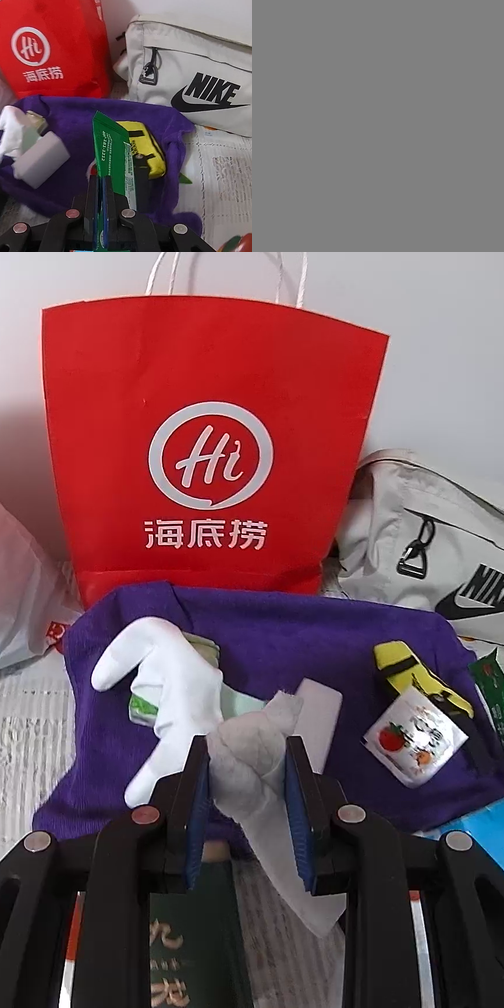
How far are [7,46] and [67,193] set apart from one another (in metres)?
0.298

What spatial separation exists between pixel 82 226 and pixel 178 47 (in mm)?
264

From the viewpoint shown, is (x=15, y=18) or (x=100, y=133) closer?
(x=100, y=133)

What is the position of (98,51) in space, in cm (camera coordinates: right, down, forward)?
(-4.6, -13.9, 28.8)

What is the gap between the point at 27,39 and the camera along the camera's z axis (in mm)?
231

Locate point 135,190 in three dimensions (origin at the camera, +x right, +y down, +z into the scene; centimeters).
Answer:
(0.9, 6.0, 14.8)

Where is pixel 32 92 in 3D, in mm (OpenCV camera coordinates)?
(-208, -80, 333)

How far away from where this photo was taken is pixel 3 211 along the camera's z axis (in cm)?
19.2

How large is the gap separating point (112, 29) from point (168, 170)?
1.045ft

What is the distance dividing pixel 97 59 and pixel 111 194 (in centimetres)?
25.5

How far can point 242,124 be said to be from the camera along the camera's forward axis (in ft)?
0.840

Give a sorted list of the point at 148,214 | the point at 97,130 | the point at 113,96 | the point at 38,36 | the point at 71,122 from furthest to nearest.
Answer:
the point at 113,96 → the point at 71,122 → the point at 38,36 → the point at 148,214 → the point at 97,130

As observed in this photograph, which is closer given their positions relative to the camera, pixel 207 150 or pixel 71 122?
pixel 207 150

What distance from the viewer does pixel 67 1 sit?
0.190 meters

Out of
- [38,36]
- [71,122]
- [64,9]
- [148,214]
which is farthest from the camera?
[71,122]

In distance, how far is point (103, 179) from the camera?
11.1 cm

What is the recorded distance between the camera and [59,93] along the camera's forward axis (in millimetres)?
325

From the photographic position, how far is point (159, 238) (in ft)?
0.216

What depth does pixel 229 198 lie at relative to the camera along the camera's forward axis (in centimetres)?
19.8

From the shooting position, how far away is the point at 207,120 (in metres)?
0.272

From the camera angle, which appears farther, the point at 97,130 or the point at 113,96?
the point at 113,96

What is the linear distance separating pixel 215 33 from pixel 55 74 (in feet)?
0.968

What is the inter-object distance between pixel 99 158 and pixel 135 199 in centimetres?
5.3
